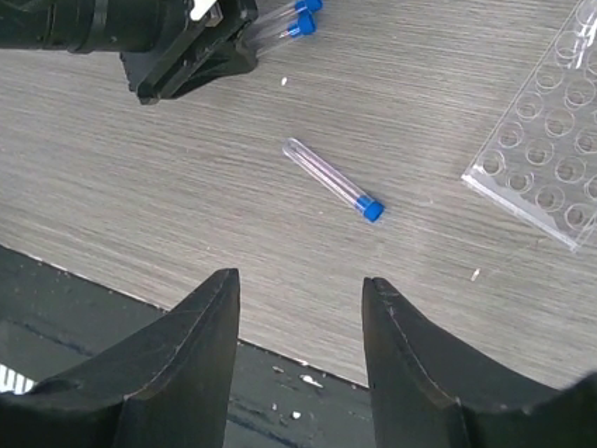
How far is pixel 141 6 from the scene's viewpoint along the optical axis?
27.4 cm

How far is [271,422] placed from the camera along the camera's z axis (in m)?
0.403

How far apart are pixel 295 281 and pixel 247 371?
0.079m

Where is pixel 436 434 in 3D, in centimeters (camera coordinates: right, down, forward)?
(1.6, 2.4, 6.3)

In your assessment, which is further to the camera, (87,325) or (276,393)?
(87,325)

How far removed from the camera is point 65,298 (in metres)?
0.468

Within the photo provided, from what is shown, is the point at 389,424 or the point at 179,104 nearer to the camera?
the point at 389,424

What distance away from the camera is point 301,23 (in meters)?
0.372

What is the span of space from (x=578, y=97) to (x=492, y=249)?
10.3cm

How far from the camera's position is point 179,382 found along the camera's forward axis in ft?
0.265

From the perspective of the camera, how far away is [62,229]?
1.528 ft

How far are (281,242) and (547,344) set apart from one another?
186 millimetres

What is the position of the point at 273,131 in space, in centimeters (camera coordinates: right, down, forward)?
(-1.8, -6.6, 39.3)

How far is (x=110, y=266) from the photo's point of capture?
45.0cm

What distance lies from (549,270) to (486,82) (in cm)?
12.3

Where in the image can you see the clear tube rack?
[594,115]

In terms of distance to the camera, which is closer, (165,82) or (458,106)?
(165,82)

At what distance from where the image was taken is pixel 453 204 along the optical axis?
0.350 meters
